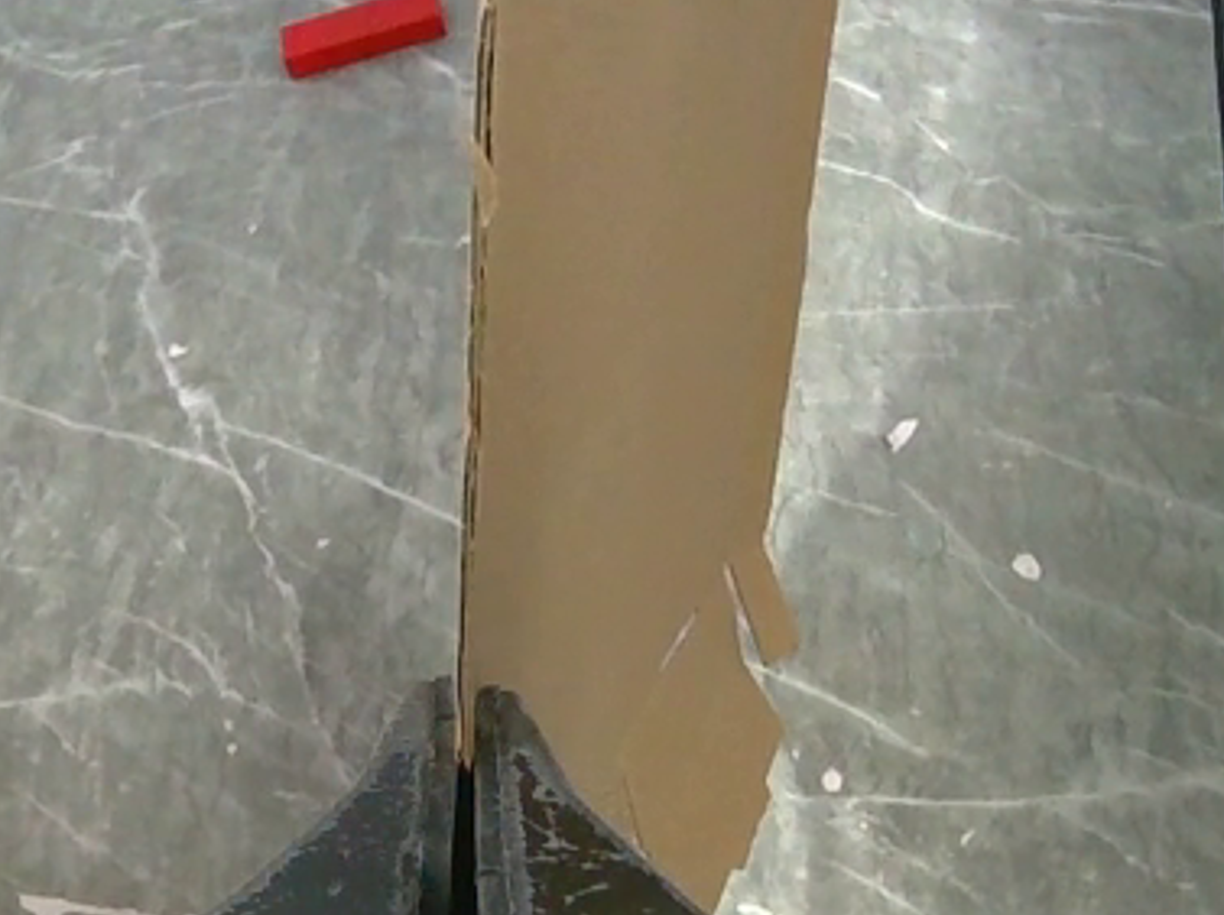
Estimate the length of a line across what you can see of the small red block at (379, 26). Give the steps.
True size ≈ 8.9 cm
Edge pixels: (280, 56), (442, 8)
Apparent size = √((442 - 280)² + (56 - 8)²) = 169 px
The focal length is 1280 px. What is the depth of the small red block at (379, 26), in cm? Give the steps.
Depth = focal length × true size / apparent size = 1280 × 8.9 / 169 = 67.4 cm
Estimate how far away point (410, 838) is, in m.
0.10
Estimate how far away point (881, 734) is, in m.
0.44
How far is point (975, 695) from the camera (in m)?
0.44
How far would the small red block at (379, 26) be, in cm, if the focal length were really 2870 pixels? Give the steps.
Depth = focal length × true size / apparent size = 2870 × 8.9 / 169 = 151.1 cm
